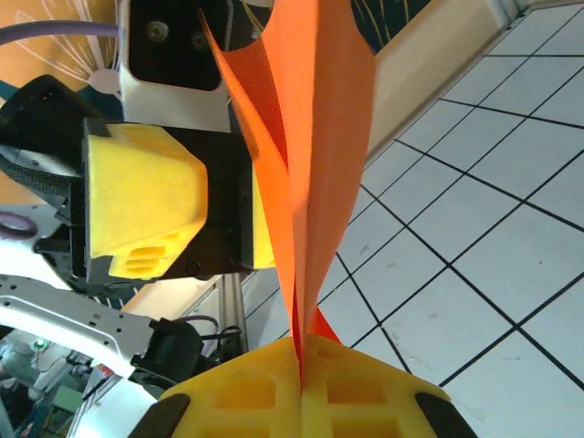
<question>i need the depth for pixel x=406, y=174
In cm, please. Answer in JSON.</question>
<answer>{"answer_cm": 54.9}</answer>
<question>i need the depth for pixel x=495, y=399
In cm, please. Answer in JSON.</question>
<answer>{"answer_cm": 27.8}</answer>
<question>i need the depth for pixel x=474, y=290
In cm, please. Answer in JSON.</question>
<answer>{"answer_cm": 34.9}</answer>
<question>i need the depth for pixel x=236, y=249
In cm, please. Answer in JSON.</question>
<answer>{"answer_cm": 17.3}</answer>
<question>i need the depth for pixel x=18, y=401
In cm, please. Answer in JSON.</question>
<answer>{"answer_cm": 292.3}</answer>
